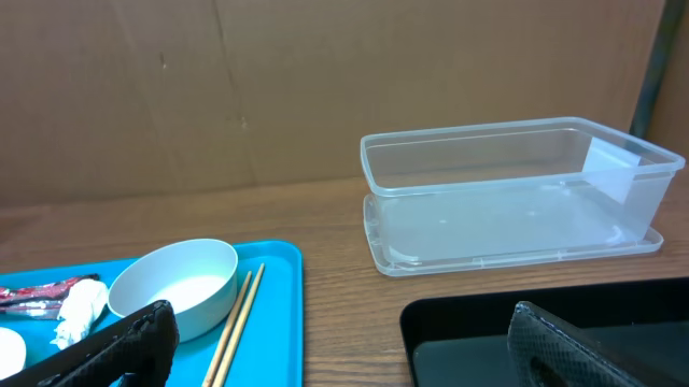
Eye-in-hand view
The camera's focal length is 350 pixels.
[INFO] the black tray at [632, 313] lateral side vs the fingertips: right
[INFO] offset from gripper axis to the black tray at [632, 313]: 25 centimeters to the right / 15 centimeters down
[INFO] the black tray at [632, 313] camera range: 30 centimeters
